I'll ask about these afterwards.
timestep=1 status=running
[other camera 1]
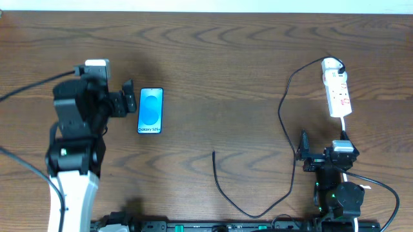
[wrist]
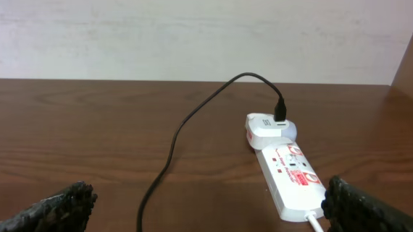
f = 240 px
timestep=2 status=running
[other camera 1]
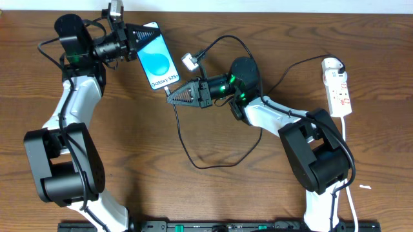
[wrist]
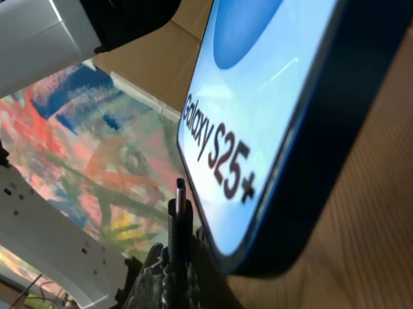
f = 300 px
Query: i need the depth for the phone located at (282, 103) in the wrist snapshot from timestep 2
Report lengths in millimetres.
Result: Approx. 37 mm
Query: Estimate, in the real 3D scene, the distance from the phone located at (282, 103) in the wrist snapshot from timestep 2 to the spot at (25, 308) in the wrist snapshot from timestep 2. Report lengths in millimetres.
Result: Approx. 1927 mm
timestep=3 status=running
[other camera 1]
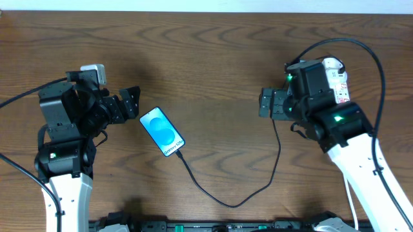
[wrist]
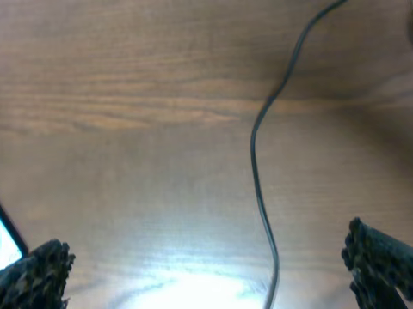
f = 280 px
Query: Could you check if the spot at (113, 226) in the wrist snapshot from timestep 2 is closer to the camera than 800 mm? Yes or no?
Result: No
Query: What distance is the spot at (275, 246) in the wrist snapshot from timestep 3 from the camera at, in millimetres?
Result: Approx. 303 mm
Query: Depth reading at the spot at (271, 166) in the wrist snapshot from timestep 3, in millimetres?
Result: Approx. 314 mm
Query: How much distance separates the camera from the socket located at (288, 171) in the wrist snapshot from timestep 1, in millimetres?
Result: Approx. 306 mm
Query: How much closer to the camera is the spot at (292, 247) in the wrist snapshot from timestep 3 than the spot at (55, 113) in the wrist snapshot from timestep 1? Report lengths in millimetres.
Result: 153 mm
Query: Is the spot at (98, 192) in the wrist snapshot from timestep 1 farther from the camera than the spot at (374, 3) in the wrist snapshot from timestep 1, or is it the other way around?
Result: The spot at (374, 3) in the wrist snapshot from timestep 1
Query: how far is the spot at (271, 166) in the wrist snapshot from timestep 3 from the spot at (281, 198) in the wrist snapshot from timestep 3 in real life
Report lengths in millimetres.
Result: Approx. 37 mm
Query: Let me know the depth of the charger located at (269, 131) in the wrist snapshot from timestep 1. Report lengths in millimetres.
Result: Approx. 335 mm
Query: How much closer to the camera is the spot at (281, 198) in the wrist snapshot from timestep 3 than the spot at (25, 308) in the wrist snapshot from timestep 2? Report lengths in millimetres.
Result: 1162 mm
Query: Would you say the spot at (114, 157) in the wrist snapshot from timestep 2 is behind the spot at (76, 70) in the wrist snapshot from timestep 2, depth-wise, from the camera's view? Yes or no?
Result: Yes
